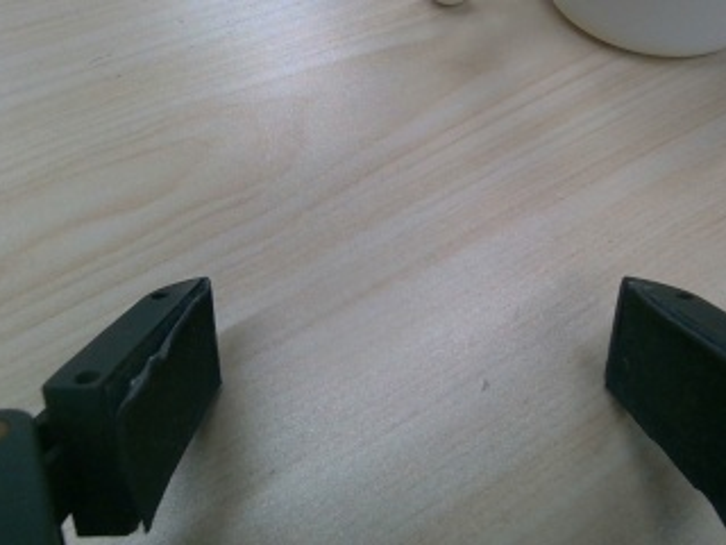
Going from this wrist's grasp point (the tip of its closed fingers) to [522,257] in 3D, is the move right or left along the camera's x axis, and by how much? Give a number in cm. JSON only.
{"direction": "right", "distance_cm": 2.9}

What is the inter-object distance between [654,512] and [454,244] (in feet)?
0.221

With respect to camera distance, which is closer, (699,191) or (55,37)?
(699,191)

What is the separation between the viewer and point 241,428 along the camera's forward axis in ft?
0.326

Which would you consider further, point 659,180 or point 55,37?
point 55,37

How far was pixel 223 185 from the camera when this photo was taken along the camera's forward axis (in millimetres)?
127

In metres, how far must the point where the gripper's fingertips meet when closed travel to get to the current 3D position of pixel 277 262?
0.032

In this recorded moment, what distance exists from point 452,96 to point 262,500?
0.116 metres

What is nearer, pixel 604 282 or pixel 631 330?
pixel 631 330

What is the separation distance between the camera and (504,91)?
0.472ft

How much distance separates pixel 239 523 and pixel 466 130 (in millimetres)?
110

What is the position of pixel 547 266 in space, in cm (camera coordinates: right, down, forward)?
(4.4, -0.1, 11.7)

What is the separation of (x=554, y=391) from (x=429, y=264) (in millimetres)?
39

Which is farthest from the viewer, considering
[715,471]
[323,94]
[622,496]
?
[323,94]

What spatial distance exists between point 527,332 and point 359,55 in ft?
0.321

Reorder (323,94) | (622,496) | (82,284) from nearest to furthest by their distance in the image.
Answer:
(622,496), (82,284), (323,94)

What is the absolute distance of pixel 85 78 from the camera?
0.146 m

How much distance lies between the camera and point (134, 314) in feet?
0.248

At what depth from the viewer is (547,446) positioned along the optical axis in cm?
9.8

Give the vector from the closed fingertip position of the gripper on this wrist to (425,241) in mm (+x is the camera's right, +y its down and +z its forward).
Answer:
(5, -15, 6)

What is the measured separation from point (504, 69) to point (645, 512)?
121 millimetres

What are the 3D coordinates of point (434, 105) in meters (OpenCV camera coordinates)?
(0.020, -0.048, 0.141)

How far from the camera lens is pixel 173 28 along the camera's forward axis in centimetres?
15.7

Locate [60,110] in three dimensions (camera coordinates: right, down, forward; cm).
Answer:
(-8.7, -4.6, 14.0)

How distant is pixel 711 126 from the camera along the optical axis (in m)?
0.138

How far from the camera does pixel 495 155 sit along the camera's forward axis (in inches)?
5.22

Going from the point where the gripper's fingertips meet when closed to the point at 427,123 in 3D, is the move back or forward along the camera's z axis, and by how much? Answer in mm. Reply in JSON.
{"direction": "forward", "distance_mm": 24}
